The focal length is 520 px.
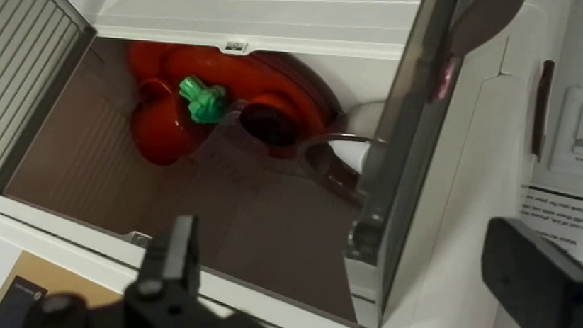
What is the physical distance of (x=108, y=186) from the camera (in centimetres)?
63.7

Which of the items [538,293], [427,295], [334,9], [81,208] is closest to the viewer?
[538,293]

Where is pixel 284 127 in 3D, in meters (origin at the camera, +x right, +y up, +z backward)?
(-0.009, 0.042, -0.591)

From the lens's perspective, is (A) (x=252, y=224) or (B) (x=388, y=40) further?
(A) (x=252, y=224)

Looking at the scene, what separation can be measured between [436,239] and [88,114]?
420mm

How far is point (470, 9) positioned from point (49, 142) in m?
0.475

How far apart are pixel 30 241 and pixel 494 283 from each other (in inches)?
16.28

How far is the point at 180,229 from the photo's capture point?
143 millimetres

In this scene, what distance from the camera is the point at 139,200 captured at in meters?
0.693

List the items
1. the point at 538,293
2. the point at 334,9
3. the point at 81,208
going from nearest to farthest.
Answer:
the point at 538,293 → the point at 334,9 → the point at 81,208

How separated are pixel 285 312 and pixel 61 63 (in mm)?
366

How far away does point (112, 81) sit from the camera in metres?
0.610

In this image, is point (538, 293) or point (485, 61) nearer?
point (538, 293)

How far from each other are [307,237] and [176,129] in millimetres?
209

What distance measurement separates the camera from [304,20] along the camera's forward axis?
44.1 cm

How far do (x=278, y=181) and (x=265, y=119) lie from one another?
0.387ft

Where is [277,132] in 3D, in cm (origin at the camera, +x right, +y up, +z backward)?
(-1.7, 3.6, -60.3)

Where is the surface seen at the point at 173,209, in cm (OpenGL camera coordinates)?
(-16.4, -6.3, -71.1)

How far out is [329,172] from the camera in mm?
596

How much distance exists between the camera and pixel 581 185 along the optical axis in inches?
24.14

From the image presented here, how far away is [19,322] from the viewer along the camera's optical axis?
17.78 inches

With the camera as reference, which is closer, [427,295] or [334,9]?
[427,295]

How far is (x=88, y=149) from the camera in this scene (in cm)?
59.5
